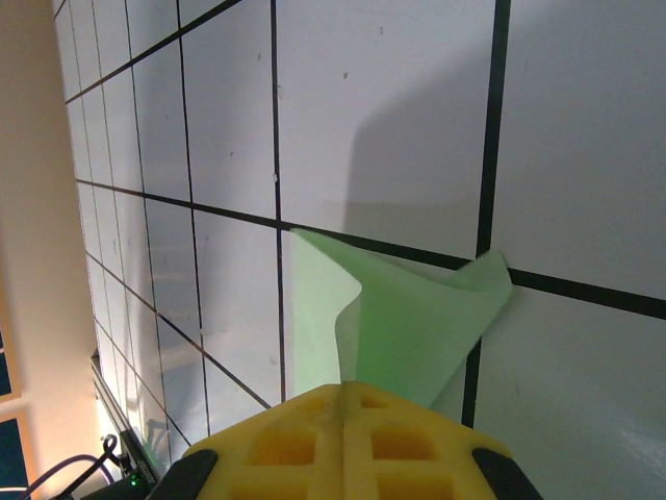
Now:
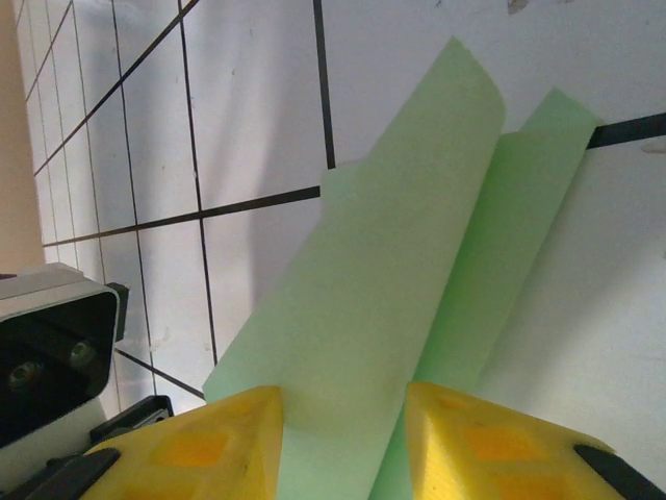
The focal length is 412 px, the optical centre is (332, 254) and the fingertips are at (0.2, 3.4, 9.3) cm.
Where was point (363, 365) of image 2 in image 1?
out of view
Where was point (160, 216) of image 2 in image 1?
[223, 205]
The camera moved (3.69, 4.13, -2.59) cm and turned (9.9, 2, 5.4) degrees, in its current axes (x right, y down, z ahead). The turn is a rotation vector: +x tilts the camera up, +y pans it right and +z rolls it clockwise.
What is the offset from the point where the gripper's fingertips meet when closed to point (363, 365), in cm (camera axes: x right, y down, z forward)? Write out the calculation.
Match in image 1: out of view, so can't triangulate
Depth ≈ 8.9 cm
Right of the camera = (x - centre x) · depth / focal length = (363 - 332) · 8.9 / 412 = 0.7 cm
Down from the camera = (y - centre y) · depth / focal length = (365 - 254) · 8.9 / 412 = 2.4 cm
From the fingertips = (right, down, depth) - fingertips = (0.7, 2.4, 8.9) - (0.2, 3.4, 9.3) = (0.5, -1.0, -0.4) cm
Would closing now pinch that exact spot? maybe
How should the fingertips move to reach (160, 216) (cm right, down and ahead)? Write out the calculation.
Match in image 1: (223, 205)
Lens distortion: small
With the camera's turn undone = (223, 205) rotated by (-9.9, -2, -5.4) degrees = (207, 287)
Parallax in y = 287 - 216 = 71 px
Pixels from centre = 287 - 254 = 33 px
Depth = (focal length · move down - pixels from centre · move ahead) / parallax = (412 · 4.13 - 33 · (-2.59)) / 71 = (1701.56 - (-85.47)) / 71 = 1787.03 / 71 = 25.2 cm
Right of the camera = (x - centre x) · depth / focal length = (160 - 332) · 25.2 / 412 = -10.5 cm
Down from the camera = (y - centre y) · depth / focal length = (216 - 254) · 25.2 / 412 = -2.3 cm
From the fingertips = (right, down, depth) - fingertips = (-10.5, -2.3, 25.2) - (0.2, 3.4, 9.3) = (-10.7, -5.7, 15.9) cm
Would closing now pinch that exact spot? no
